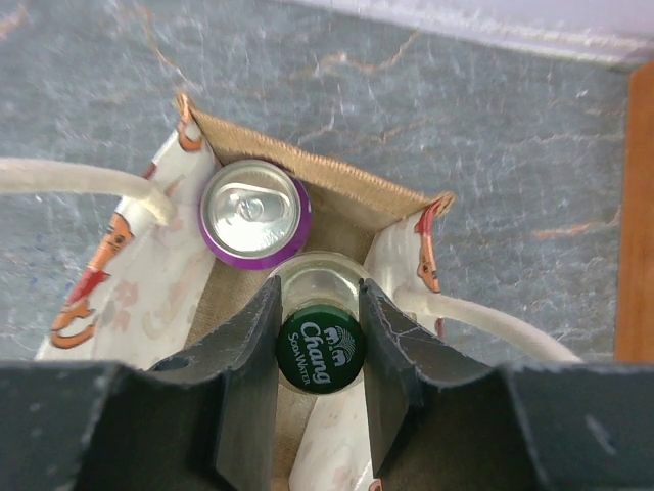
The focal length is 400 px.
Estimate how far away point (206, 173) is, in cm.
21.7
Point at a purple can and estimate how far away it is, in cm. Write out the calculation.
Pixel: (255, 209)
Endpoints: (199, 214), (310, 214)
Size in pixels = 310 - 199 = 111 px
True size: about 6.0 cm
Depth = focal length * true size / size in pixels = 400 * 6.0 / 111 = 21.6 cm
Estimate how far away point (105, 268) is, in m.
0.185
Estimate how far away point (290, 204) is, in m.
0.219
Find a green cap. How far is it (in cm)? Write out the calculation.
Pixel: (321, 342)
Endpoints: (320, 305), (320, 393)
Size in pixels = 393 - 305 = 88 px
True size: about 2.5 cm
Depth = focal length * true size / size in pixels = 400 * 2.5 / 88 = 11.4 cm
